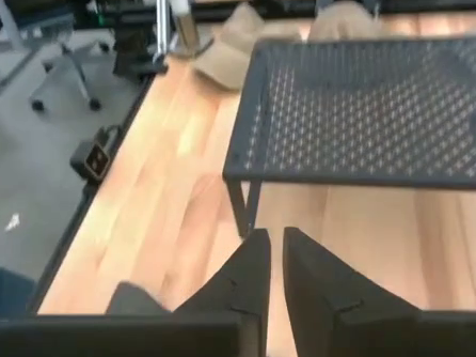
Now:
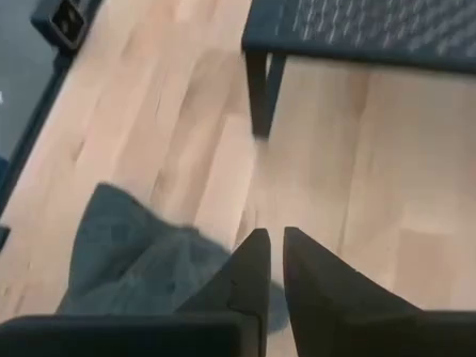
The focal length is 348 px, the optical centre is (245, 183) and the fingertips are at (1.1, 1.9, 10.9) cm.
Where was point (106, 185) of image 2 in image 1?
[125, 283]
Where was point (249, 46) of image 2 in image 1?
[228, 176]
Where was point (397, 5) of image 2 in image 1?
[340, 144]
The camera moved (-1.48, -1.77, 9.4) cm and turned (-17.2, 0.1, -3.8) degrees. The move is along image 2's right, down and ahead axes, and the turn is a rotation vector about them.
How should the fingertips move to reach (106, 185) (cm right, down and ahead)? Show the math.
Same point in image 1: (125, 283)
Lens distortion: small
With the camera's turn undone = (125, 283) rotated by (17.2, -0.1, 3.8) degrees = (126, 168)
Parallax in x = 126 - 106 = 20 px
Pixels from centre = 126 - 245 = -119 px
Depth = (focal length * move right - pixels from centre * move ahead) / parallax = (348 * (-1.48) - (-119) * 9.4) / 20 = (-515.04 - (-1118.6)) / 20 = 603.56 / 20 = 30.2 cm
Right of the camera = (x - centre x) * depth / focal length = (106 - 245) * 30.2 / 348 = -12.1 cm
Down from the camera = (y - centre y) * depth / focal length = (185 - 183) * 30.2 / 348 = 0.2 cm
Offset = (right, down, depth) - fingertips = (-12.1, 0.2, 30.2) - (1.1, 1.9, 10.9) = (-13.2, -1.7, 19.3) cm
Between the fingers? no
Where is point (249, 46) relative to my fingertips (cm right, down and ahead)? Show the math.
Same point in image 1: (228, 176)
Lens distortion: small, but the shift is too small to rely on once the turn is undone
Depth ~ 22.1 cm
Right of the camera = (x - centre x) * depth / focal length = (249 - 245) * 22.1 / 348 = 0.3 cm
Down from the camera = (y - centre y) * depth / focal length = (46 - 183) * 22.1 / 348 = -8.7 cm
Offset = (right, down, depth) - fingertips = (0.3, -8.7, 22.1) - (1.1, 1.9, 10.9) = (-0.8, -10.6, 11.2) cm
Between the fingers? no
